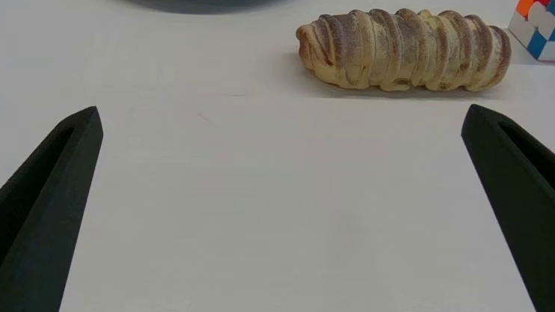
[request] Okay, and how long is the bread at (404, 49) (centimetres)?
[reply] Around 14.5 cm
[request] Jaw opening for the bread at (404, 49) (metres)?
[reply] Around 0.057 m
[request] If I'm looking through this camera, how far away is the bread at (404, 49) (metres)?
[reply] Around 0.323 m
